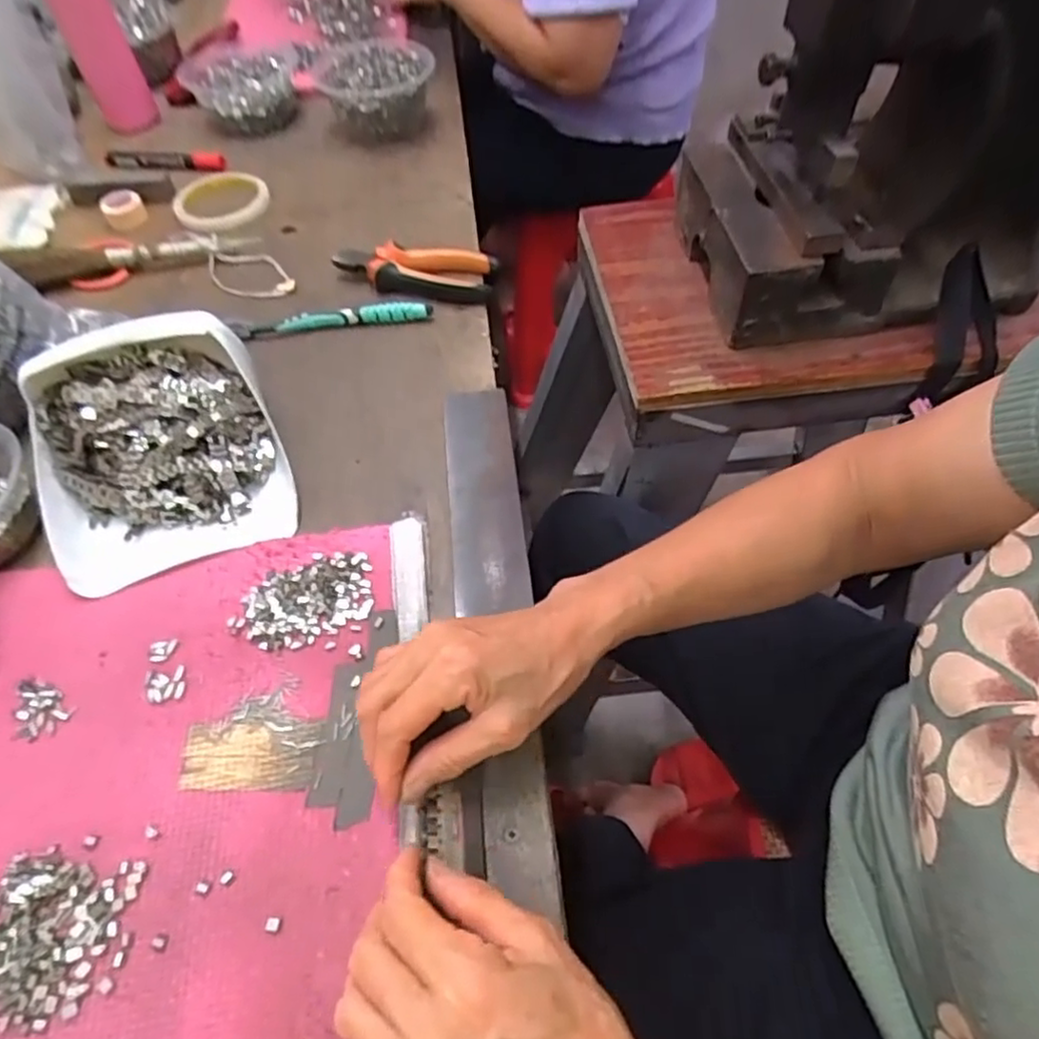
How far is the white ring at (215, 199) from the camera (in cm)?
72.2
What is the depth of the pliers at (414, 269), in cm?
61.7
